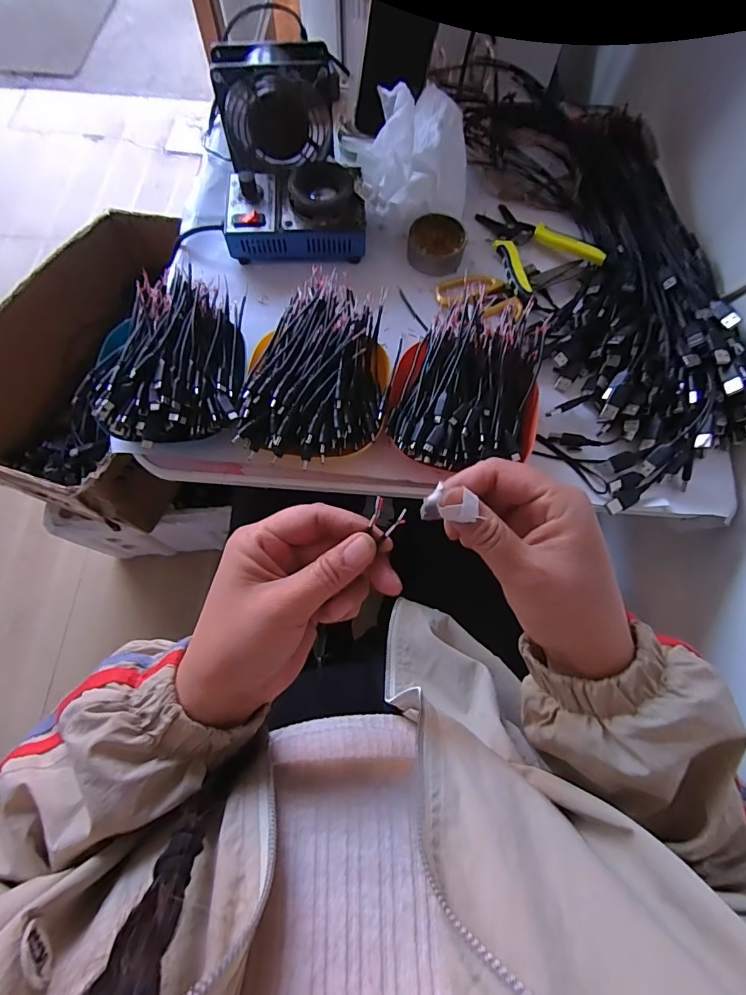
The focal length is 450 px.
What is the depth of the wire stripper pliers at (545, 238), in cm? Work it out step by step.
Edge pixels: (512, 289), (601, 250)
Real size parallel to the image plane ≈ 11.0 cm
Size in pixels = √((601 - 512)² + (289 - 250)²) = 97 px
Distance from the camera = focal length · real size / size in pixels = 450 · 11.0 / 97 = 51.0 cm
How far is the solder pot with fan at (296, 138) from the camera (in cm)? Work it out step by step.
Edge pixels: (279, 43), (298, 261)
Real size parallel to the image plane ≈ 23.6 cm
Size in pixels = √((298 - 279)² + (261 - 43)²) = 219 px
Distance from the camera = focal length · real size / size in pixels = 450 · 23.6 / 219 = 48.5 cm
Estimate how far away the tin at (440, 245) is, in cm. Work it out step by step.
Edge pixels: (436, 213), (436, 277)
Real size parallel to the image plane ≈ 7.3 cm
Size in pixels = 277 - 213 = 64 px
Distance from the camera = focal length · real size / size in pixels = 450 · 7.3 / 64 = 51.3 cm
